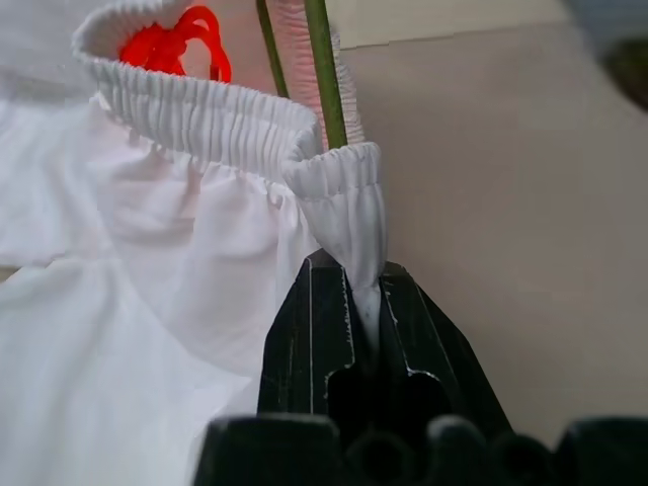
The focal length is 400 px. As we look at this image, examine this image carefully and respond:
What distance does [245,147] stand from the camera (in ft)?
0.363

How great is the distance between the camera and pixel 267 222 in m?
0.114

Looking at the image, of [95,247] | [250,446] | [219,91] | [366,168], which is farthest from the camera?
[95,247]

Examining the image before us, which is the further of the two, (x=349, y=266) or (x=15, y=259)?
(x=15, y=259)

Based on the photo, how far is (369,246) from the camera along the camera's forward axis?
0.239 ft

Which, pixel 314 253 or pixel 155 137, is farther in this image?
pixel 155 137

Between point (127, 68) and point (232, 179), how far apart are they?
42mm

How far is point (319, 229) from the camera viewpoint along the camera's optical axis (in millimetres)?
76

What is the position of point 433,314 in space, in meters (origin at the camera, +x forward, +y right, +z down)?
(0.068, 0.020, 0.013)

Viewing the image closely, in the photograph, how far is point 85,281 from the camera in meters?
0.195

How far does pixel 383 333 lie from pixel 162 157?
0.101m

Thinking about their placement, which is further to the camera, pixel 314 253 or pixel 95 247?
pixel 95 247

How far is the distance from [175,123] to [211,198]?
0.95 inches

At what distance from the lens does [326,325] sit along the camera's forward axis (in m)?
0.064

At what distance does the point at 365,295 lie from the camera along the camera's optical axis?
72 mm

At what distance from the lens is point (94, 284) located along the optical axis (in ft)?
0.631

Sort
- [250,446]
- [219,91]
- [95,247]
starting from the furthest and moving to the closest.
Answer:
[95,247], [219,91], [250,446]

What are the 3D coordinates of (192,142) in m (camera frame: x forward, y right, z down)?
(0.119, -0.037, -0.029)

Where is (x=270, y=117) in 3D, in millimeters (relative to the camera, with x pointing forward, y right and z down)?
(102, -12, -31)

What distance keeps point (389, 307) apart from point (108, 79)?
0.339ft

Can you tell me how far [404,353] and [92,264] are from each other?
18.1 cm

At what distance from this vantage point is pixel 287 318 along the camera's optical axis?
0.221ft

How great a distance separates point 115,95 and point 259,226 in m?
0.057
